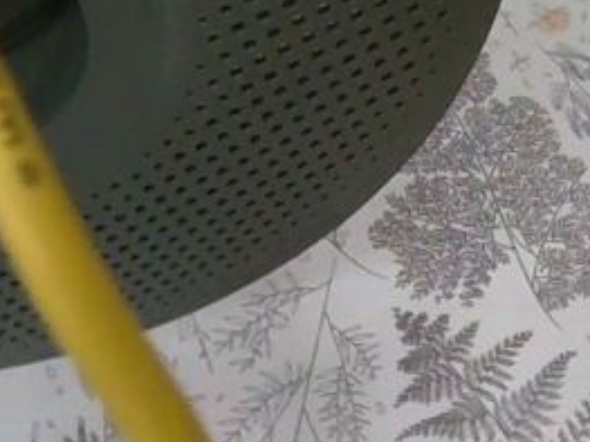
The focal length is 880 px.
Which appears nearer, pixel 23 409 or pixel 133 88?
pixel 133 88

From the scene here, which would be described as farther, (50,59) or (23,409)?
(23,409)

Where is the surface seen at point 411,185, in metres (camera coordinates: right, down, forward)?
(0.051, -0.016, 0.378)

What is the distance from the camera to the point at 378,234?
14.38 inches

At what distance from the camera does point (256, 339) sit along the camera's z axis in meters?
0.342

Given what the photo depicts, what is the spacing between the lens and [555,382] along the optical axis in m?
0.327

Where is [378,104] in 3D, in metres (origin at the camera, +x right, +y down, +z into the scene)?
(0.016, -0.023, 0.169)

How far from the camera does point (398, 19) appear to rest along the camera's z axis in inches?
5.95

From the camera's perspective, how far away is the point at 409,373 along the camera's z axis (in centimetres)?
33.2

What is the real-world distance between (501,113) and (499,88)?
0.015 m

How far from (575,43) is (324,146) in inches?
11.28

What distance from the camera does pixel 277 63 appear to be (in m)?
0.151

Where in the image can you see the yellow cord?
[10,140]

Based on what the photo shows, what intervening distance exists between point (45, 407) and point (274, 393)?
0.276ft

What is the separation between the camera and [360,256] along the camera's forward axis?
1.179ft

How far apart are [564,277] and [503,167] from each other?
0.191 ft

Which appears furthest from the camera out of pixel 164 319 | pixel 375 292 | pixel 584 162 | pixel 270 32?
pixel 584 162

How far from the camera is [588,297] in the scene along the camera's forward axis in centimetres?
34.5
